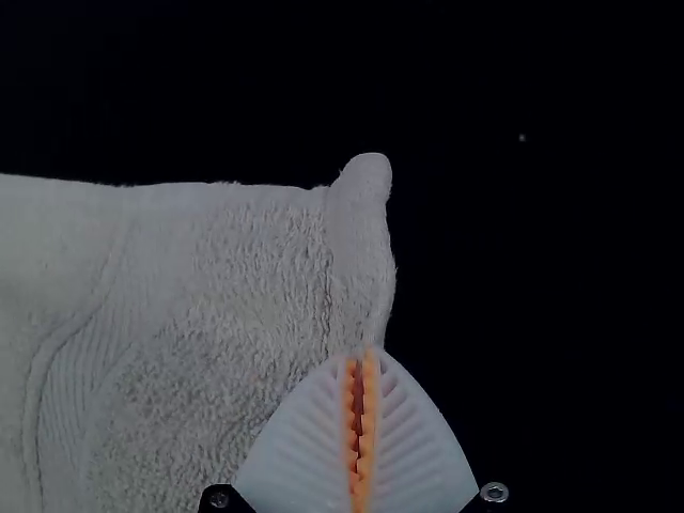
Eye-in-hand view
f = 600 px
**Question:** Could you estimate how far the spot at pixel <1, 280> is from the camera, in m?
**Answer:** 0.16 m

